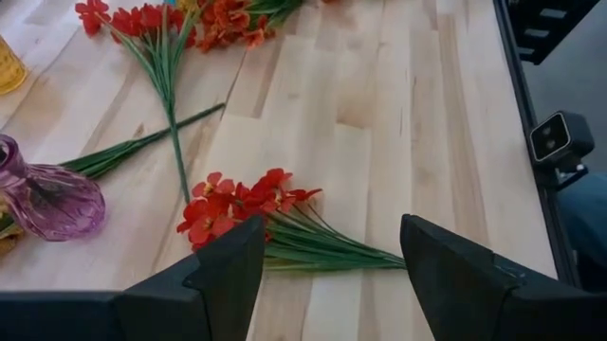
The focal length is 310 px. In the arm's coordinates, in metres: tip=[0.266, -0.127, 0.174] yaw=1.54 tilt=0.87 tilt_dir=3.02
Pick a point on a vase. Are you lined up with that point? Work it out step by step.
Vase: pixel (53, 198)
Where the gripper would land if it went straight down: (296, 298)
Error right in the picture: about -0.192 m
Error up in the picture: about 0.062 m
Picture right, in the arm's axes = (cos(yaw), sin(yaw)) = (cos(1.54), sin(1.54)) = (0.031, 1.000)
Picture up, in the arm's axes = (-sin(yaw), cos(yaw)) = (-1.000, 0.031)
Move = error right * picture right + error up * picture up = -0.192 * (0.031, 1.000) + 0.062 * (-1.000, 0.031) = (-0.068, -0.190) m
Target = tip + move = (0.266, -0.127) + (-0.068, -0.190) = (0.198, -0.317) m
Distance to move = sqrt((-0.068)^2 + (-0.190)^2) = 0.202 m
Lined up (within 0.02 m)? 0.202 >= 0.02, so no
